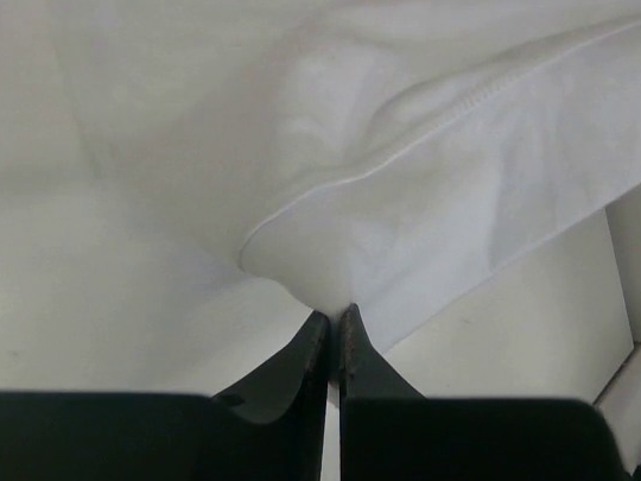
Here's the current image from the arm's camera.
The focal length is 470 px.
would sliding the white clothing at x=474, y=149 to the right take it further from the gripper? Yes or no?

Yes.

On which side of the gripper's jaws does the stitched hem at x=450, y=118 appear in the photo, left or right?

Right.

